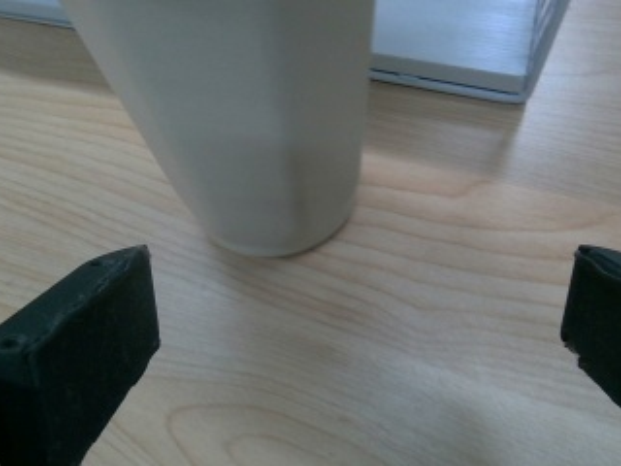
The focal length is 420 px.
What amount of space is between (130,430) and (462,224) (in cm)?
13.9

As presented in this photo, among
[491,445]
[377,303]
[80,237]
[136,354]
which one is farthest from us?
[80,237]

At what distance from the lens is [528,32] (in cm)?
21.3

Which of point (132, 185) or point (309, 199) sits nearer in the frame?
point (309, 199)

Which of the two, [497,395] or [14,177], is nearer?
[497,395]

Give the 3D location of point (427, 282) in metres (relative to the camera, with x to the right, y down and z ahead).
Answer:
(0.043, 0.018, 0.154)

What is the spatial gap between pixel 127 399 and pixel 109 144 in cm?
13.1

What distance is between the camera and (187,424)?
134 mm

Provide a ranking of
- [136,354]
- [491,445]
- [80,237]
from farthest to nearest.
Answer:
[80,237], [491,445], [136,354]

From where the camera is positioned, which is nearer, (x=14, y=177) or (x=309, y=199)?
(x=309, y=199)

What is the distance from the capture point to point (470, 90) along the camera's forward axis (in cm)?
20.5

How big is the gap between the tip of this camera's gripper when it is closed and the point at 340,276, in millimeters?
48

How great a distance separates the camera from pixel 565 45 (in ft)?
0.75

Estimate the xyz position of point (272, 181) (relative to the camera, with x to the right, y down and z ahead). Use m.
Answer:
(-0.011, -0.015, 0.126)

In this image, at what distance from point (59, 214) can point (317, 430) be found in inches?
5.78

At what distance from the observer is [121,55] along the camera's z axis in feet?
0.32

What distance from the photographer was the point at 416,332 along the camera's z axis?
14.3 centimetres

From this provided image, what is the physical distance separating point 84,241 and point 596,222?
0.685 ft

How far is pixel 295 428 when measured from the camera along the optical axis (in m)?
0.13

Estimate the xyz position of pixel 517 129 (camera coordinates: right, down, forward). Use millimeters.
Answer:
(97, -49, 194)

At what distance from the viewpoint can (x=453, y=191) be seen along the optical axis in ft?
0.58

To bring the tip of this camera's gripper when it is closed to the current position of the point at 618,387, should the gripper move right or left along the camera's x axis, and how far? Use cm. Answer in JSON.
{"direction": "right", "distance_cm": 4.3}

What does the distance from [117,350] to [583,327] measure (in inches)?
3.41

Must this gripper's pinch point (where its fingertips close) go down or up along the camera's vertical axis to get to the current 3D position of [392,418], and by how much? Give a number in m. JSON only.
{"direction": "down", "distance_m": 0.051}

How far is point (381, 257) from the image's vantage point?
0.531 ft

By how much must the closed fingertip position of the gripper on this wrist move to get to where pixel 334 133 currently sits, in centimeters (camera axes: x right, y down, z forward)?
(-0.5, -3.5, 1.0)

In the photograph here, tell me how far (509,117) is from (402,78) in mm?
56
